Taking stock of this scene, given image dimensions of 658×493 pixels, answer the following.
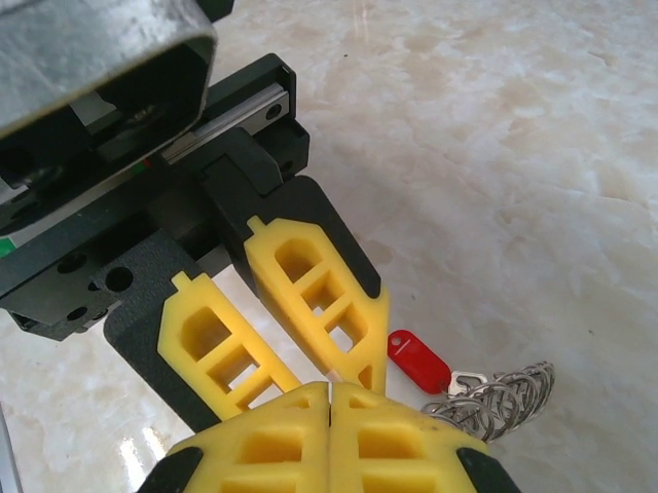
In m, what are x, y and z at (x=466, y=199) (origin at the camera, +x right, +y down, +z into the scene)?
(0.110, -0.041, 0.324)

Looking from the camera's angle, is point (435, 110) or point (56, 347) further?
point (435, 110)

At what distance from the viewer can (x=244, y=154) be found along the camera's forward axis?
10.9 centimetres

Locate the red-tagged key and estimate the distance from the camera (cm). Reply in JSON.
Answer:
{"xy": [417, 357], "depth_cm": 24.9}

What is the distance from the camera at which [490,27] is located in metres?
0.442

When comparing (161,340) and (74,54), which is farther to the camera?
(161,340)

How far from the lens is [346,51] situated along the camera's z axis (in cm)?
46.0

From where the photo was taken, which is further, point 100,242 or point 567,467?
point 567,467

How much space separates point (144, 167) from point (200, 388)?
0.198ft

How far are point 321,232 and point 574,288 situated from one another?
233 millimetres

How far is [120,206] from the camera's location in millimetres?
100

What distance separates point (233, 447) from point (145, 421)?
24.4 centimetres

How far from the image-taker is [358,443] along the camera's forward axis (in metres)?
0.068

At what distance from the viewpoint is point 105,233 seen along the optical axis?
3.89 inches

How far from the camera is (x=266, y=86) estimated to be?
0.411 ft

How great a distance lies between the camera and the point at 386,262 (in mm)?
304

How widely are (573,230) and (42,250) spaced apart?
31.7 centimetres

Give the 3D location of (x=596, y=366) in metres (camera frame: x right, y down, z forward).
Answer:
(0.162, 0.070, 0.242)
